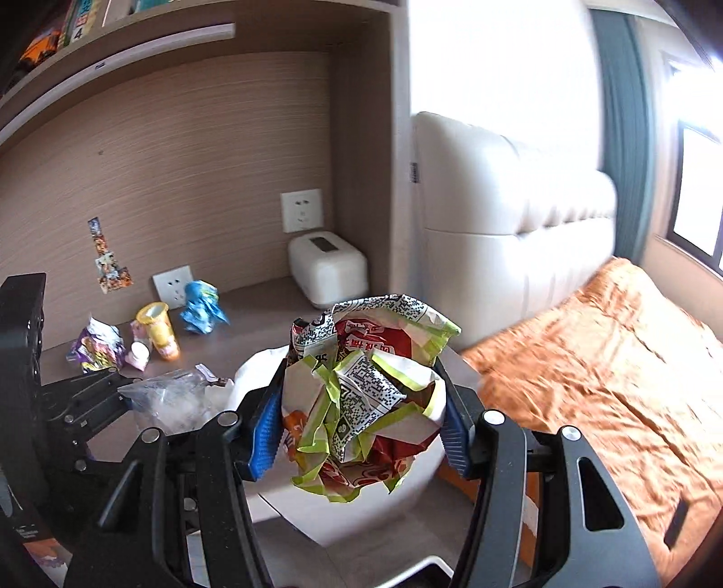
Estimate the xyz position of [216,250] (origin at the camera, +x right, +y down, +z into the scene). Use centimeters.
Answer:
(-29.2, -9.4, 50.2)

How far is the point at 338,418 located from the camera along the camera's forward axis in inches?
3.32

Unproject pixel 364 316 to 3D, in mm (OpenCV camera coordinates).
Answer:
(1, 7, 99)

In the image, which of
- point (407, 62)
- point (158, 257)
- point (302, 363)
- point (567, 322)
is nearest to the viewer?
point (302, 363)

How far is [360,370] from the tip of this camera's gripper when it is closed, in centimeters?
4.4

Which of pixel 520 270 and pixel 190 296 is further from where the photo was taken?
pixel 520 270

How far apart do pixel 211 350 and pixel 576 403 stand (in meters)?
0.867

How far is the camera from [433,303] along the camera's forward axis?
675 mm

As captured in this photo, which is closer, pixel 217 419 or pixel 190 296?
pixel 217 419

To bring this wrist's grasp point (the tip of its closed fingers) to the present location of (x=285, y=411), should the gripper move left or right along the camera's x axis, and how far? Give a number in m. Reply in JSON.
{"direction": "left", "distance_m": 0.028}

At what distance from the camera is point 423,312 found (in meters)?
0.096

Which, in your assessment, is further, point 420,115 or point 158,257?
point 420,115

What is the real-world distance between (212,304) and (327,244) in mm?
237

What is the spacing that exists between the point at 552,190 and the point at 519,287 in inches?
13.66

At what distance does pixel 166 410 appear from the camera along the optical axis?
4.98 inches

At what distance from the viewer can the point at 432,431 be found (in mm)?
87

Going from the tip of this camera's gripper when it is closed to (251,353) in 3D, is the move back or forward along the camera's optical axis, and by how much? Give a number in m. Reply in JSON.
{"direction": "forward", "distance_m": 0.267}

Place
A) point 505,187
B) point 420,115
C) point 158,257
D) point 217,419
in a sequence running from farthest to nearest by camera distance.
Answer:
point 505,187 > point 420,115 > point 158,257 > point 217,419

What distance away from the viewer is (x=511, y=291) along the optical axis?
2.204ft

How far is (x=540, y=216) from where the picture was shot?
2.224 ft

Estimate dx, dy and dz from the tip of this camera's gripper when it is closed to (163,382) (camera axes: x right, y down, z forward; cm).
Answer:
(-13.0, 1.9, 1.3)

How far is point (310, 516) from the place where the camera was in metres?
0.361

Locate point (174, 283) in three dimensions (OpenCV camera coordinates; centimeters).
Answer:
(-38.2, -2.7, 47.5)

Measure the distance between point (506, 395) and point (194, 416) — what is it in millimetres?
692

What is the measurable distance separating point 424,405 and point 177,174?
1.773ft

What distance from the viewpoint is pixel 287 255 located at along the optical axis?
584 mm

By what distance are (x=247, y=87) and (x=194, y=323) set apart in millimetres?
437
